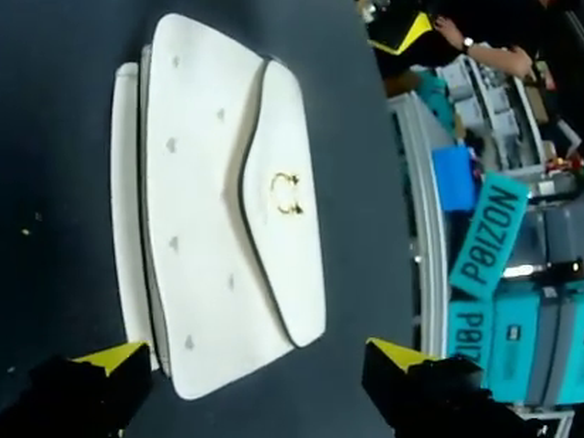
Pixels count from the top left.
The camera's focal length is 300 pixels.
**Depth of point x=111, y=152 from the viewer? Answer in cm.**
About 14.9 centimetres

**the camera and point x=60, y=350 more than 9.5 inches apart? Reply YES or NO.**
NO

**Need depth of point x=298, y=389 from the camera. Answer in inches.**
About 9.7 inches

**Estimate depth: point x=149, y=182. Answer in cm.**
About 11.9 centimetres

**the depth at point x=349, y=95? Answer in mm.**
About 413 millimetres

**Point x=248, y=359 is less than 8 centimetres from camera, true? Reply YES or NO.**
NO

